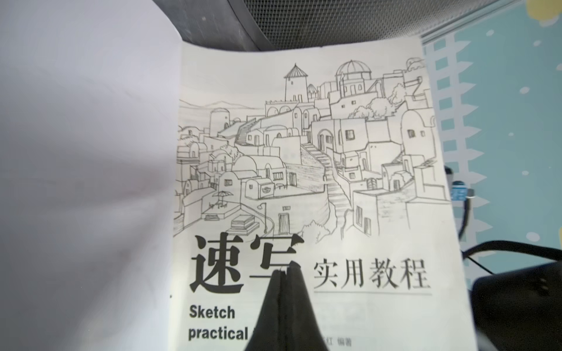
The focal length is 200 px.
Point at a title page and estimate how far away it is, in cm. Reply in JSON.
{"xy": [303, 151], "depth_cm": 15.1}
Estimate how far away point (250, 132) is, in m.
0.155
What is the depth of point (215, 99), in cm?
15.7
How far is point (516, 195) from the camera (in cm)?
47.3
